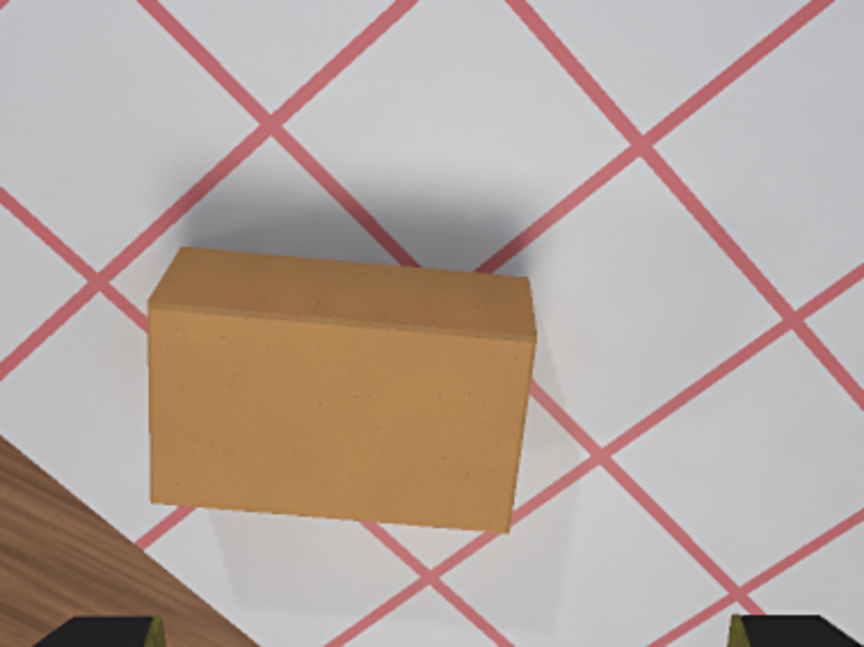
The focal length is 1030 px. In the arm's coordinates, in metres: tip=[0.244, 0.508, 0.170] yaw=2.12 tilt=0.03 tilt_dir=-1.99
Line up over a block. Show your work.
Block: at (339, 389)
Spot straight below the gripper: (454, 161)
Gap right in the image ≈ -0.022 m
Gap up in the image ≈ -0.037 m
Image right, in the arm's axes = (cos(yaw), sin(yaw)) = (cos(2.12), sin(2.12)) = (-0.522, 0.853)
Image up, in the arm's axes = (-sin(yaw), cos(yaw)) = (-0.853, -0.522)
Move = gap right × image right + gap up × image up = -0.022 × (-0.522, 0.853) + (-0.037) × (-0.853, -0.522) = (0.043, 0.001) m
New position = tip + move = (0.244, 0.508) + (0.043, 0.001) = (0.287, 0.509) m
Length of the move = √(0.043² + 0.001²) = 0.043 m
Lined up before the move (within 0.02 m)? 0.043 ≥ 0.02, so no
